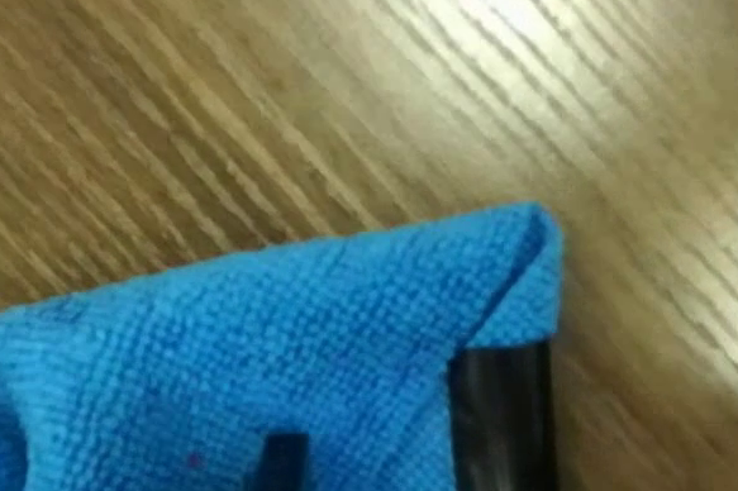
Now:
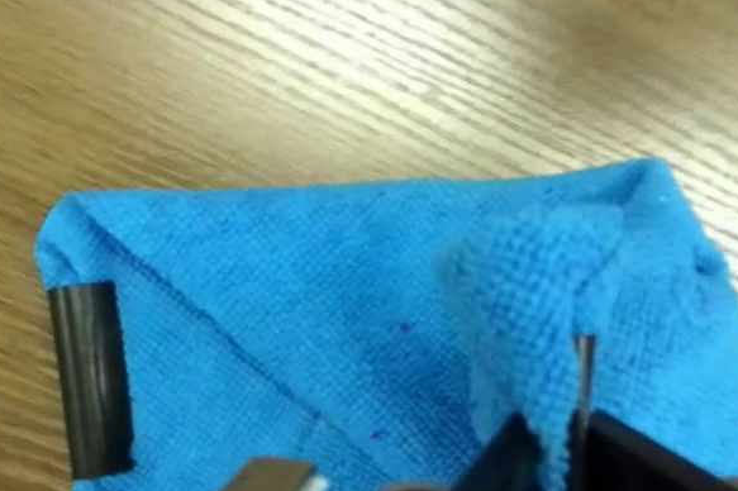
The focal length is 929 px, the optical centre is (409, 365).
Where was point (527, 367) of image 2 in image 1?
moved
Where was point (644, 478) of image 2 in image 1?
on the gripper
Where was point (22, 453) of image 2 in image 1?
out of view
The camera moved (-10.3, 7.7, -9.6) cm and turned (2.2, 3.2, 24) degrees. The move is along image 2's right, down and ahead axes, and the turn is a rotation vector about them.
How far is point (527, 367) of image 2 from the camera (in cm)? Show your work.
Match in image 1: it moved, so can't triangulate
Depth ≈ 15.9 cm
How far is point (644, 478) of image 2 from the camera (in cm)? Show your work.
Match in image 1: it moves with the camera, so can't triangulate
Depth ≈ 13.7 cm
